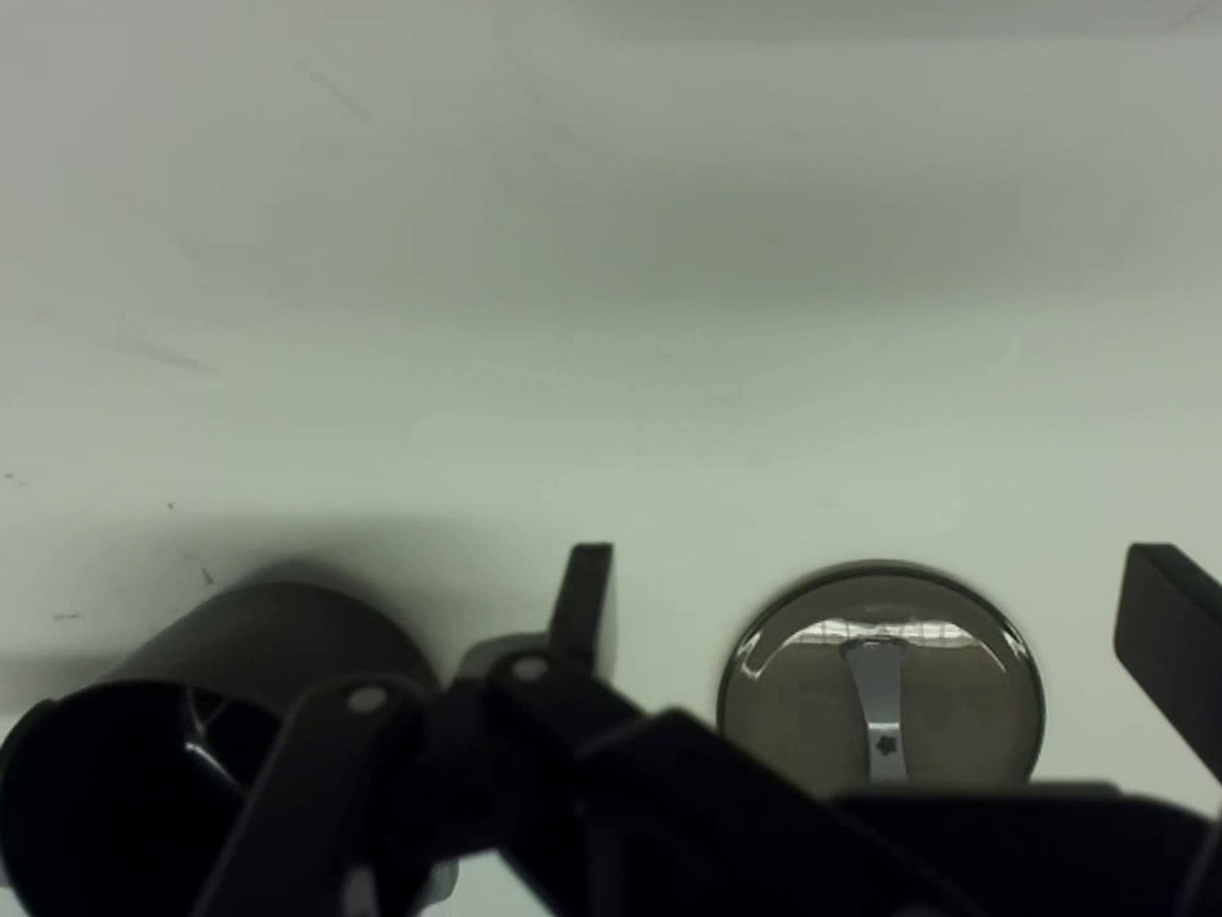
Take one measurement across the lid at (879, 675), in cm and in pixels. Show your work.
Real size ≈ 11.1 cm
Endpoints: (719, 683), (1038, 669)
Size in the image = √((1038 - 719)² + (683 - 669)²) = 319 px
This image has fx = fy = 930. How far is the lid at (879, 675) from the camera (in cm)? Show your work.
Distance from the camera = focal length · real size / size in the image = 930 · 11.1 / 319 = 32.4 cm
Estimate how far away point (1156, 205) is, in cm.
28.9
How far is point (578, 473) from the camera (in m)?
0.321
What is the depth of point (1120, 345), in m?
0.299
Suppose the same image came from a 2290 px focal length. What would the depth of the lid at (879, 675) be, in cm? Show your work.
Distance from the camera = focal length · real size / size in the image = 2290 · 11.1 / 319 = 79.7 cm
